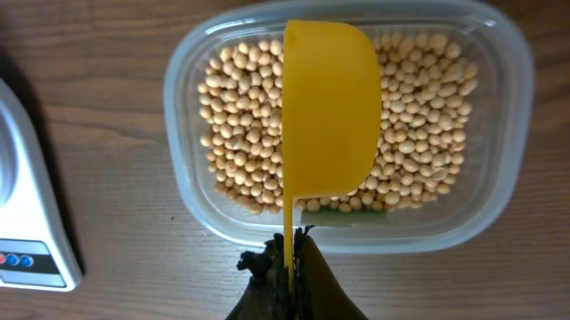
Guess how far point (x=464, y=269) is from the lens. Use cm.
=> Approximately 22.4 centimetres.
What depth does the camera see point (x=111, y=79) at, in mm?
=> Maybe 212 millimetres.
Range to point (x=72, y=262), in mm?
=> I'd estimate 260 millimetres.
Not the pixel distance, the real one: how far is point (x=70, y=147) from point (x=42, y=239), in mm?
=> I'd say 83 millimetres.
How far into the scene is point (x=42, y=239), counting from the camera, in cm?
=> Depth: 23.9 centimetres.
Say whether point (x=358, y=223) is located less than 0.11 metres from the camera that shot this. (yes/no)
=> no
